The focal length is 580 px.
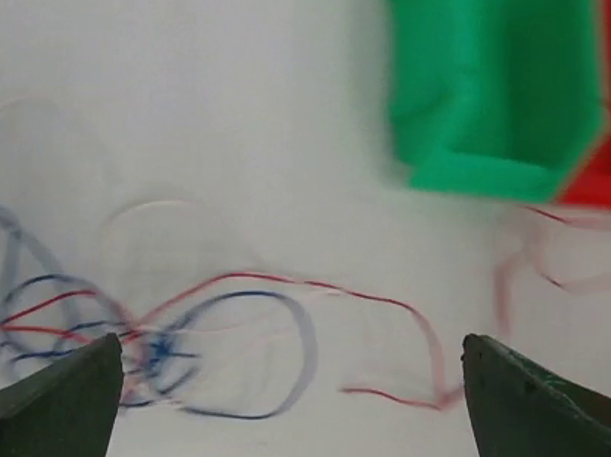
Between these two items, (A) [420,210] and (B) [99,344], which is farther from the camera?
(A) [420,210]

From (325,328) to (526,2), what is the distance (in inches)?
11.46

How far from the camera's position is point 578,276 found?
0.444 meters

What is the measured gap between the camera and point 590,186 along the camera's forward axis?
0.404 m

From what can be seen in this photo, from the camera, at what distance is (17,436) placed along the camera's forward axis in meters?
0.087

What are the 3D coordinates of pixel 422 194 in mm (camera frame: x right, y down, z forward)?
(79, -23, 392)

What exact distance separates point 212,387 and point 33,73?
0.188 m

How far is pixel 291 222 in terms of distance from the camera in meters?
0.345

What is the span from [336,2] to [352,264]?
0.564ft

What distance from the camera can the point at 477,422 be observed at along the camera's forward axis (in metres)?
0.132

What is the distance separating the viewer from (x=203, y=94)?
333 mm

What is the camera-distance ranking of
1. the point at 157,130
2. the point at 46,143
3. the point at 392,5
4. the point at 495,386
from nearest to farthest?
the point at 495,386 < the point at 46,143 < the point at 157,130 < the point at 392,5

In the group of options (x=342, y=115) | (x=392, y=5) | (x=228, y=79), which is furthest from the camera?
(x=392, y=5)

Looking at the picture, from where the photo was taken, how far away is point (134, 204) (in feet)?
1.000

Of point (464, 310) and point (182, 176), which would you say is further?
point (464, 310)

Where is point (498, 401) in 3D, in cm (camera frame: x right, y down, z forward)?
(4.1, 3.6, 11.8)

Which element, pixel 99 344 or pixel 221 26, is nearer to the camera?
pixel 99 344

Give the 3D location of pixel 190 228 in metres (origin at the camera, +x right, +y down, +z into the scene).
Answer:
(-0.064, 0.000, 0.317)

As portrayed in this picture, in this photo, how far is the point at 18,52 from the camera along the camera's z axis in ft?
0.959

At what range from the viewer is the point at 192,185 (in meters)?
0.321

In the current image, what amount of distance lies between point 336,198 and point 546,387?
267 millimetres

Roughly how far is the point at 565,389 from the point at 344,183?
27.4 cm

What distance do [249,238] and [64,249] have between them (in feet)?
0.329
